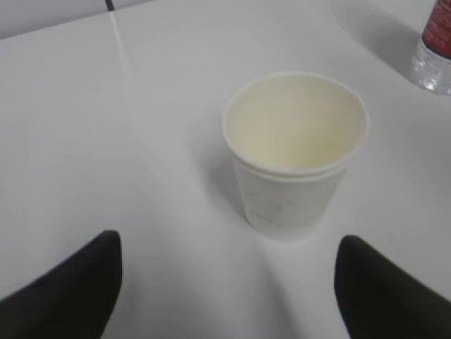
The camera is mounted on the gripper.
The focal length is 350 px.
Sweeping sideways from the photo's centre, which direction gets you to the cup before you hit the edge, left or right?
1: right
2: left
1
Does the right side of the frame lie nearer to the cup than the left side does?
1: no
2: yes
2
